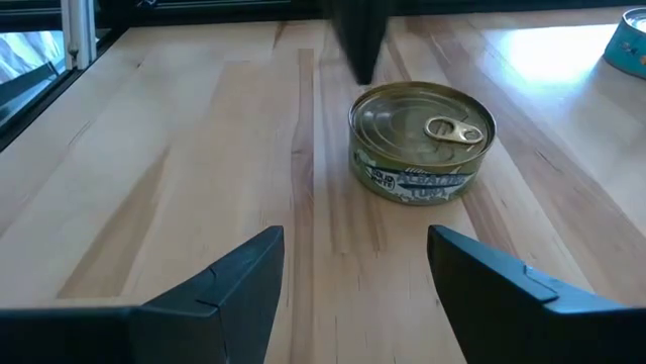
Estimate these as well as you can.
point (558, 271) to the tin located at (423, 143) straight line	9.2 cm
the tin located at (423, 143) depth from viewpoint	18.2 cm
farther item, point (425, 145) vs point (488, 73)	Point (488, 73)
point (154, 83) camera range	30.3 cm
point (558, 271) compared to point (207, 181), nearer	Point (558, 271)
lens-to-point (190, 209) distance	19.3 cm
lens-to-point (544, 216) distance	18.3 cm
